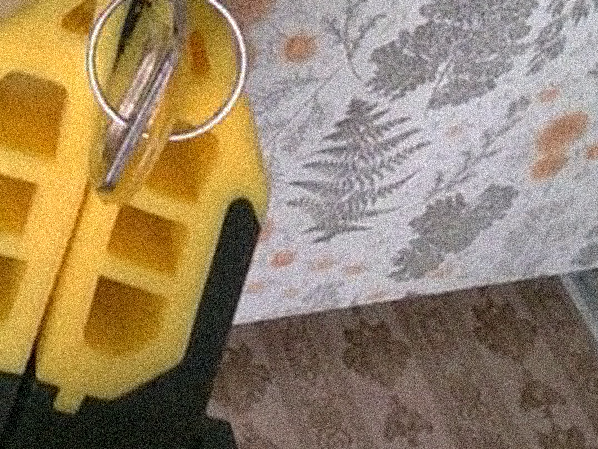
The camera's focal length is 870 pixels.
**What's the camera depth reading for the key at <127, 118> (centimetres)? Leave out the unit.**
10.8

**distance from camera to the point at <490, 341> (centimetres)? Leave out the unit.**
87.2

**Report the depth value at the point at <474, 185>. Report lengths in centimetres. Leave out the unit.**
67.6

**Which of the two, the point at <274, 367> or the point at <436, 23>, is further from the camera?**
point at <274, 367>

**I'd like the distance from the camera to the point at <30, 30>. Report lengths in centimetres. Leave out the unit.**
10.9

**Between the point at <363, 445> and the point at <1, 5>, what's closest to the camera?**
point at <1, 5>

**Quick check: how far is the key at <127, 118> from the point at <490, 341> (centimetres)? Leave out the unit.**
80.0

